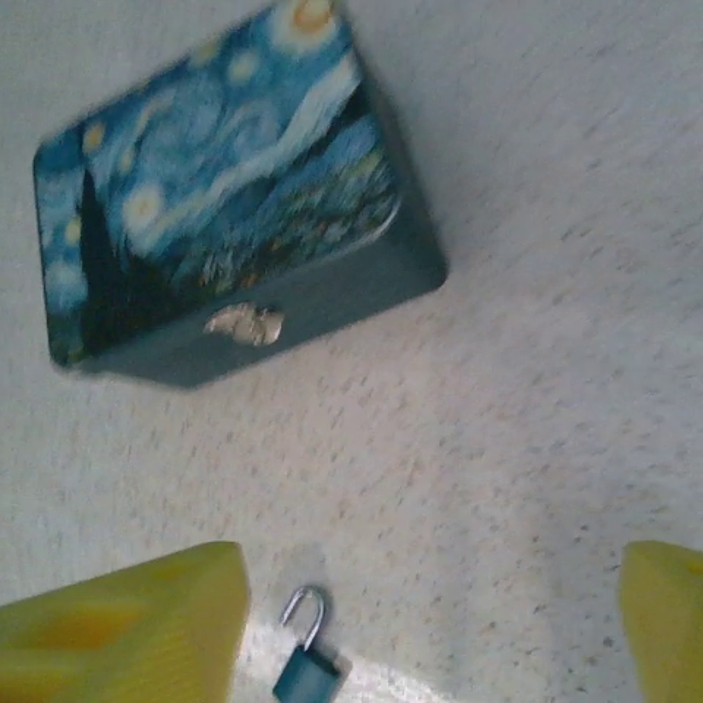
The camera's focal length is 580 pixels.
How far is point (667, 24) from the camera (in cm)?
27.3
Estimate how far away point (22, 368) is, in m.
0.36
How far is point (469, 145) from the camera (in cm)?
29.3
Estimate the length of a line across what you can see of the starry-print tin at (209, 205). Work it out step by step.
True span ≈ 14.1 cm
Opposite edges: (157, 75), (270, 355)
Span in pixels = √((270 - 157)² + (355 - 75)²) = 302 px
